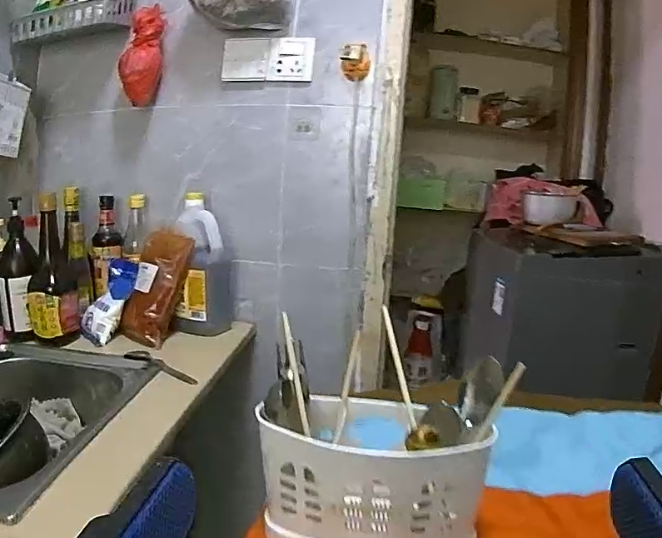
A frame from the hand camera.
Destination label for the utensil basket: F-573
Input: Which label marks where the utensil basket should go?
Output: F-573
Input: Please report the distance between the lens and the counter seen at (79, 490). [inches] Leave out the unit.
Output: 17.7
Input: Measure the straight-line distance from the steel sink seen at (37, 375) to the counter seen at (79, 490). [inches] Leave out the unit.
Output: 16.6
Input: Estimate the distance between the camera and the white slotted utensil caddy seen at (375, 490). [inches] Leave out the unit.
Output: 14.1
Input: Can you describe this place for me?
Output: This is a home kitchen with grey wall tiles and a counter lined with bottles beside a metal sink. In front, a white slotted basket holds chopsticks and spoons on a blue and orange covering. Behind it are cluttered shelves and a dark grey appliance with things piled on top.
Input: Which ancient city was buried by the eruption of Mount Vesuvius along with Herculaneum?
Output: Pompeii
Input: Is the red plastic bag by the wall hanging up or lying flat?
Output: Hanging up
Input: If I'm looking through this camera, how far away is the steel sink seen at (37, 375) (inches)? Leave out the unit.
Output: 30.8
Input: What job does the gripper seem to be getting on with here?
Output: It seems to be handling or sorting chopsticks and spoons in a holder.
